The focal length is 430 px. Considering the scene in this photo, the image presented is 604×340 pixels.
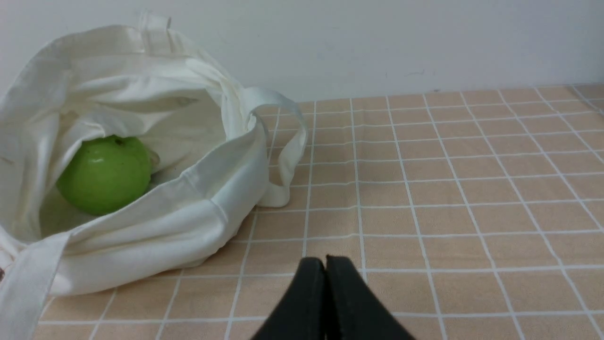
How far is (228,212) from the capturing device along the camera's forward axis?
307 mm

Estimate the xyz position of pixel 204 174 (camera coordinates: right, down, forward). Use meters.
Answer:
(-0.070, 0.000, 0.306)

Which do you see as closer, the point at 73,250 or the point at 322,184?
the point at 73,250

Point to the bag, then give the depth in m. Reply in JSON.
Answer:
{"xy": [188, 212], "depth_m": 0.297}

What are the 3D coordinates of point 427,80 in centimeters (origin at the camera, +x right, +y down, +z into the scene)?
(16.5, -12.4, 56.3)

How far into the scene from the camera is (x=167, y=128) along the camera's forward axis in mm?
428

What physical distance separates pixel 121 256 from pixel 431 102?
1.354 ft

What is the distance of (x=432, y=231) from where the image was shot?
1.174 feet

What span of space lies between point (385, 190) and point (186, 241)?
19.7 cm

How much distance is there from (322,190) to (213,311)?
0.523 feet

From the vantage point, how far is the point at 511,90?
0.558 meters

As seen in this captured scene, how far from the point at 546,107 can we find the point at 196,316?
462mm

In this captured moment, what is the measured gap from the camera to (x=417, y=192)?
1.322ft

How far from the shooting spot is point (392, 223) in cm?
37.0

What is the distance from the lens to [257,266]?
340 mm

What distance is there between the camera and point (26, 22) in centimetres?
50.7

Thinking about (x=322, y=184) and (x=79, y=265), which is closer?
(x=79, y=265)

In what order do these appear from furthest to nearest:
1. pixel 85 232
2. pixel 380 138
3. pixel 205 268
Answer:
pixel 380 138 > pixel 205 268 > pixel 85 232
